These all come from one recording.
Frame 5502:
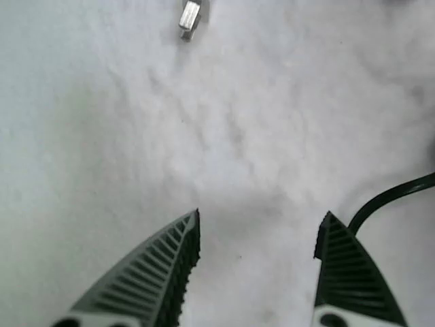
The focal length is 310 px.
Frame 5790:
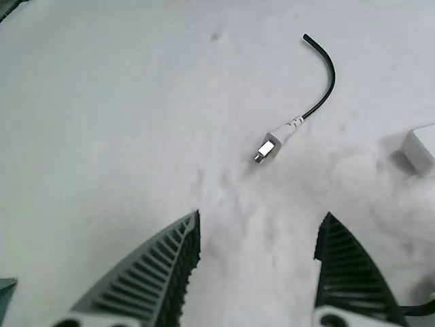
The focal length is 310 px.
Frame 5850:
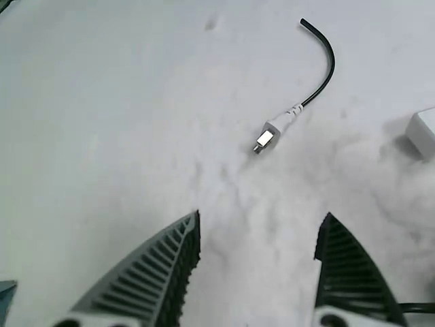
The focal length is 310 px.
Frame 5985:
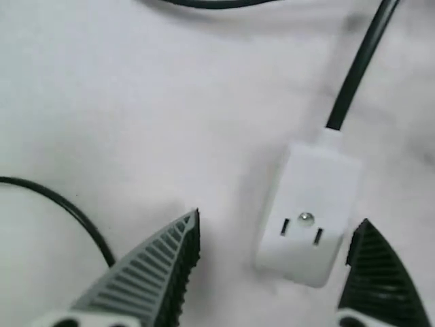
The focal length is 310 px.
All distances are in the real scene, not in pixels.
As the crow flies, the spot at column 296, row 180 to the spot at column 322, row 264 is 0.03 m.
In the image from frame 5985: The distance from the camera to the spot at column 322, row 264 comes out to 0.12 m.
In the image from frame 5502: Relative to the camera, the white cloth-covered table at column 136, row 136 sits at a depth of 0.15 m.
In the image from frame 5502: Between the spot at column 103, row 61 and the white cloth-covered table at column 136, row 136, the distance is 0.04 m.
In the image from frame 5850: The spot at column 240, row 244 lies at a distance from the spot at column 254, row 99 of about 0.11 m.
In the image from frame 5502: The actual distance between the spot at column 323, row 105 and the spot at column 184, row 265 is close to 0.08 m.
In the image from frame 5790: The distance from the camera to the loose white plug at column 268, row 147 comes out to 0.20 m.
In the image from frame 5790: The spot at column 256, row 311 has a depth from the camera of 0.16 m.
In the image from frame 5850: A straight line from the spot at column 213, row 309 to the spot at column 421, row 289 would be 0.10 m long.
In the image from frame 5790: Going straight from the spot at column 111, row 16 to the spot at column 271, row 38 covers 0.17 m.
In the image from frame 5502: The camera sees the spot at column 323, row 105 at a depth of 0.13 m.
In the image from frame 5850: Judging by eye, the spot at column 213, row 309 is 0.16 m from the camera.
